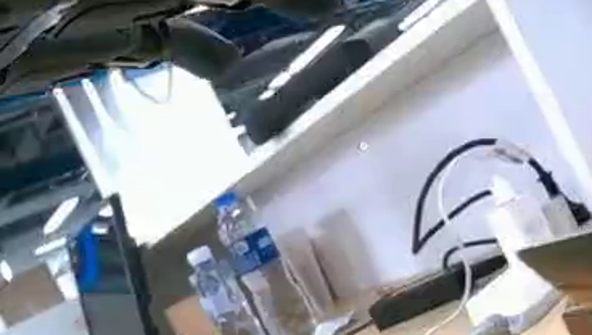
Query: Who is nearer to the camera, the spot at (x=163, y=277) or the spot at (x=534, y=316)?
Result: the spot at (x=534, y=316)
Query: Which has the larger distance to the camera, the spot at (x=512, y=206) or the spot at (x=283, y=313)?
Result: the spot at (x=283, y=313)
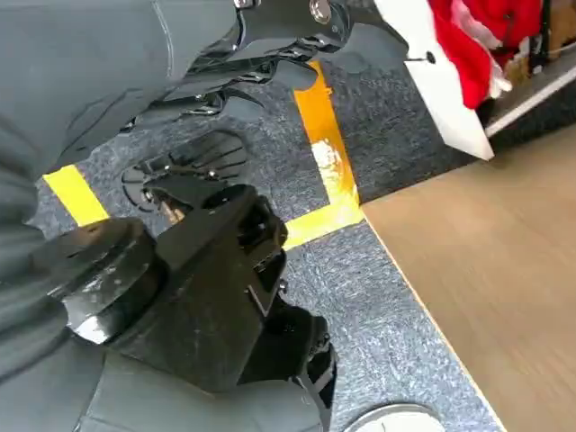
Query: Who is nearer to the camera, the spot at (x=126, y=169) or the spot at (x=319, y=248)?
Result: the spot at (x=126, y=169)
Query: Which has the larger distance to the camera, the spot at (x=236, y=341) or the spot at (x=454, y=42)?
Result: the spot at (x=454, y=42)
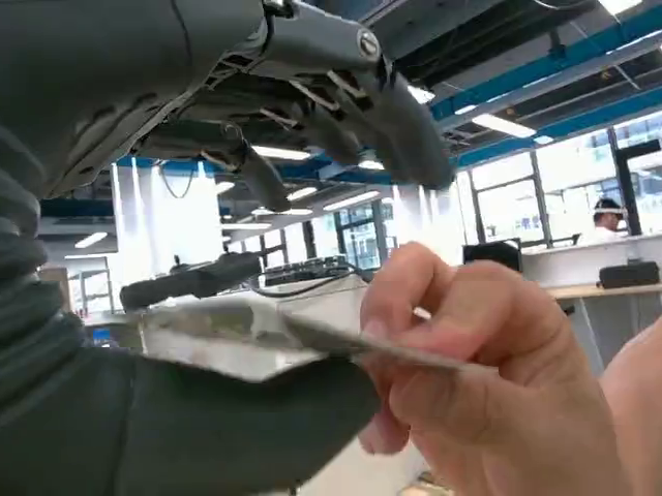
Query: Who is nearer to the camera, the spot at (x=587, y=321) or the spot at (x=241, y=276)?
Result: the spot at (x=241, y=276)
Query: Which has the larger distance to the camera, the spot at (x=354, y=299) or the spot at (x=630, y=246)?
Result: the spot at (x=630, y=246)
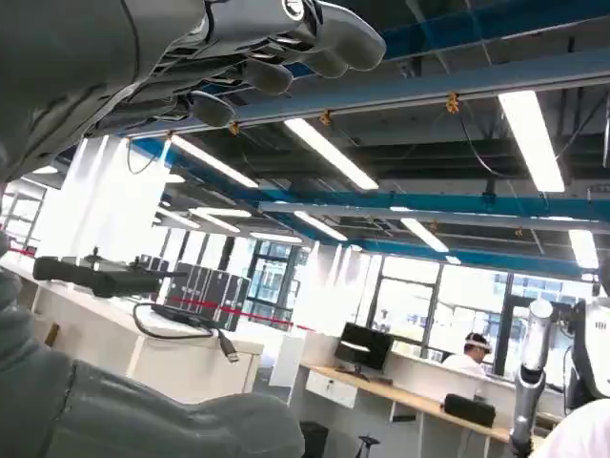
Query: Who is nearer to the camera, the spot at (x=420, y=209) or the spot at (x=139, y=364)?
Result: the spot at (x=139, y=364)
Query: Which has the larger distance to the camera, the spot at (x=312, y=403) or the spot at (x=557, y=320)?
Result: the spot at (x=312, y=403)
